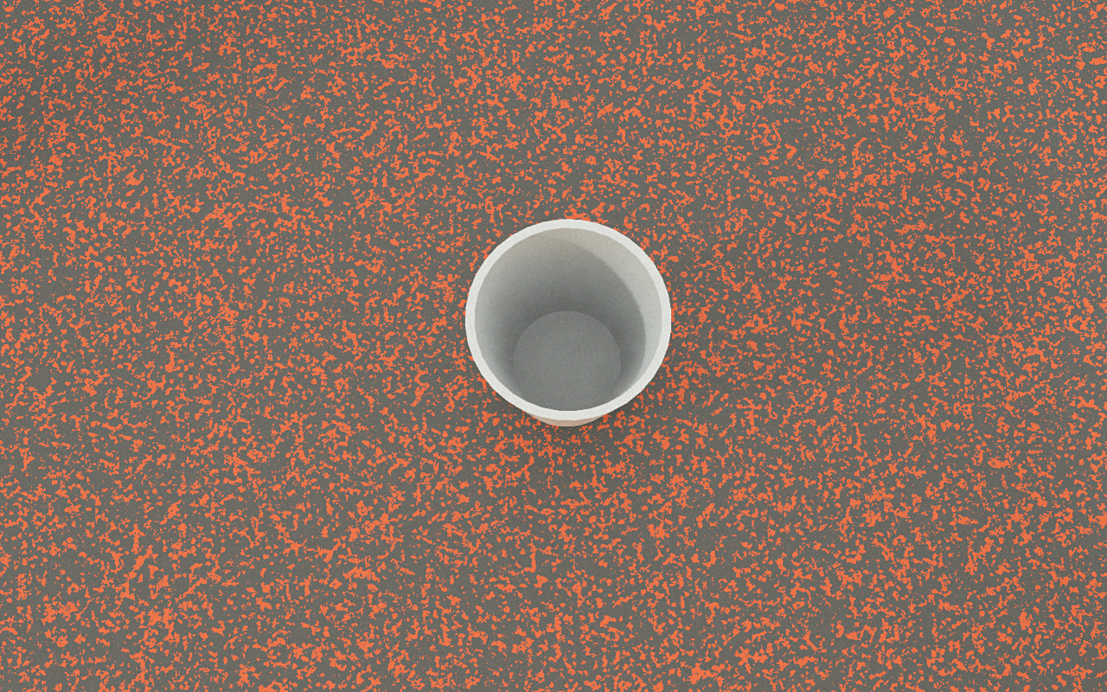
Measured from the camera, the spot at (x=773, y=567) is 0.522 m away.
The camera sees the cup at pixel (x=568, y=320) at a depth of 0.537 m.
Relative to the camera, the spot at (x=530, y=287) sits at a depth of 0.505 m.
The spot at (x=773, y=567) and the cup at pixel (x=568, y=320) are 0.120 m apart.
The z-distance from the camera to the spot at (x=490, y=355) is 0.481 m.
The estimated depth of the spot at (x=610, y=304) from the camera is 0.514 m.
Relative to the camera, the spot at (x=233, y=401) sits at a depth of 0.535 m.
